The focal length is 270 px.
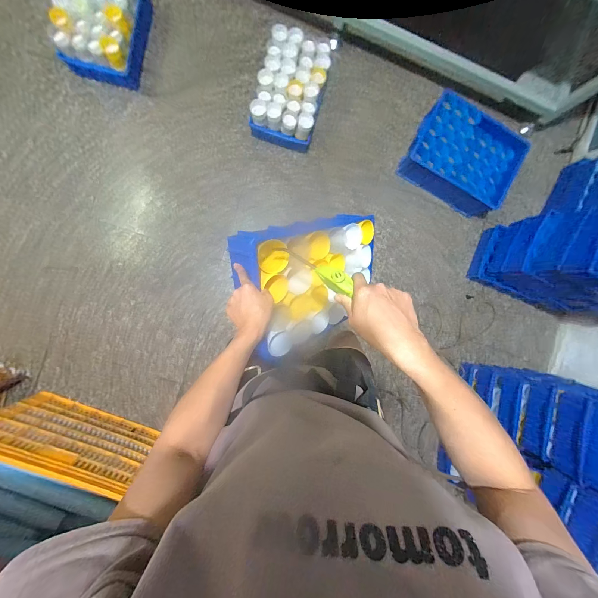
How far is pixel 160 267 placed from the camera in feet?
3.99

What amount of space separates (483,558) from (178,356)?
1231 millimetres

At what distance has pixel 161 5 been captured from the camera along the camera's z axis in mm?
1324

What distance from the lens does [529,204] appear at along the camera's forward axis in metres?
1.38

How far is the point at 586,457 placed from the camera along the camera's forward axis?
0.84 meters

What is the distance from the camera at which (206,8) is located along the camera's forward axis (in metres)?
1.33

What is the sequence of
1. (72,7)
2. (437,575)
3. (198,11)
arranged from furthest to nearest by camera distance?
(198,11)
(72,7)
(437,575)

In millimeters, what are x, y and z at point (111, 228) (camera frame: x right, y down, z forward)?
(-823, -311, 1197)

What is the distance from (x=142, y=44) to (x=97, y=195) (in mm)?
750

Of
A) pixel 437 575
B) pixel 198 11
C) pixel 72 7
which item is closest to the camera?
pixel 437 575

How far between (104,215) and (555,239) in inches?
72.48

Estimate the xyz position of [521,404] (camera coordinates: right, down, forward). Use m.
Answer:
(0.866, 0.410, 1.059)

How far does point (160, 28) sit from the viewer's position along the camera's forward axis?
51.55 inches

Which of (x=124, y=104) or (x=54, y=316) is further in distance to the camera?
(x=124, y=104)

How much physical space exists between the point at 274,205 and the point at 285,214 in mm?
67

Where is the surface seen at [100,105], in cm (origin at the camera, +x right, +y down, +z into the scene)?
(-91.5, -89.5, 125.9)

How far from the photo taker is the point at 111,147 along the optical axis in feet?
4.08

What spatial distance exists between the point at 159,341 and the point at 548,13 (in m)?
2.27

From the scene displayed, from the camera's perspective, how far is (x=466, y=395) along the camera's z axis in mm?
316

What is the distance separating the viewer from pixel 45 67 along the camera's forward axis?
50.19 inches

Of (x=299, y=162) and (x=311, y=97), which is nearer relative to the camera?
(x=311, y=97)

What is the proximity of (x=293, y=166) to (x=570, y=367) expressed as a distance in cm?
159.6

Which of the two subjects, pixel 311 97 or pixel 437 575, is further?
pixel 311 97
